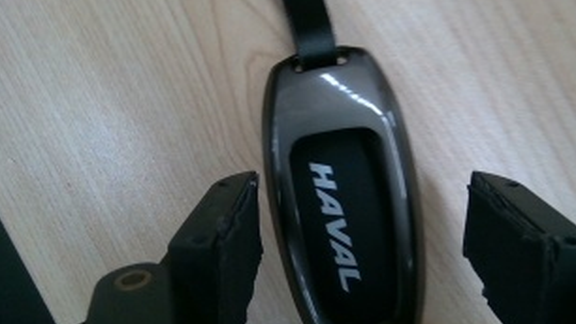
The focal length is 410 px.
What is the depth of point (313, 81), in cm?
11.0
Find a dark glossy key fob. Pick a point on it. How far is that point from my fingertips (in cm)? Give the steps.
Where the fingertips would meet: at (361, 202), depth ≈ 11.2 cm
Dark glossy key fob: at (339, 164), depth ≈ 11.0 cm
Forward = object depth - fingertip depth = 11.0 - 11.2 = -0.2 cm
Right of the fingertips ≈ -0.6 cm
Down from the fingertips ≈ -1.0 cm
Total distance = √(forward² + right² + down²) = √((-0.2)² + (-0.6)² + (-1.0)²) = 1.2 cm
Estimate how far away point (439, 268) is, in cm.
12.7
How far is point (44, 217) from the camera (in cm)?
13.3
